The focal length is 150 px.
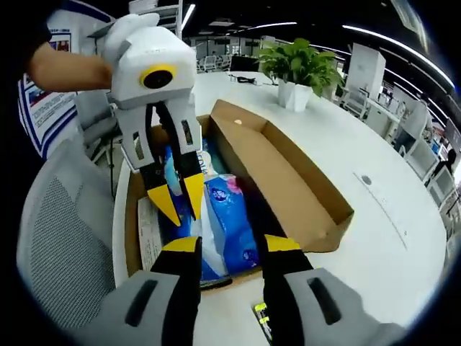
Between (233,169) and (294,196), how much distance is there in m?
0.099

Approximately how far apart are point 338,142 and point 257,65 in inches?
100.03

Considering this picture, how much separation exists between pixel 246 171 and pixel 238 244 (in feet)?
0.290

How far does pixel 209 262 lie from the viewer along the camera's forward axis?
12.9cm

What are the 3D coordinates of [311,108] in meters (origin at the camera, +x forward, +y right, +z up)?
(0.643, 0.408, 0.310)

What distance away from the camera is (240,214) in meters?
0.165

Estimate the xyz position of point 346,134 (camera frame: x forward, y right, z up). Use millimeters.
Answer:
(482, 478, 150)

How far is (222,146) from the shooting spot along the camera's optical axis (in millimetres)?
260

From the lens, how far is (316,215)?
0.189m

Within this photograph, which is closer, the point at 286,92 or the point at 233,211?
the point at 233,211

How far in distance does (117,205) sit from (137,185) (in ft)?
0.368

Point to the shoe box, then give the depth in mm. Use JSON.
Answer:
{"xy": [302, 195], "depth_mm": 215}

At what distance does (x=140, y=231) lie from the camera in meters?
0.145

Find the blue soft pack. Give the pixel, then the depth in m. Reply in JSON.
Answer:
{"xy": [226, 231], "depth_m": 0.147}

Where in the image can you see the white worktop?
(403,238)

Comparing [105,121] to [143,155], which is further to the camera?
[105,121]

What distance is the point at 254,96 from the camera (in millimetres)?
701

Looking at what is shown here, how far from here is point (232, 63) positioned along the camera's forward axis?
240.5 cm

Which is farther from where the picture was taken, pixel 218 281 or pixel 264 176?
pixel 264 176

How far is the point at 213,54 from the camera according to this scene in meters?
4.981
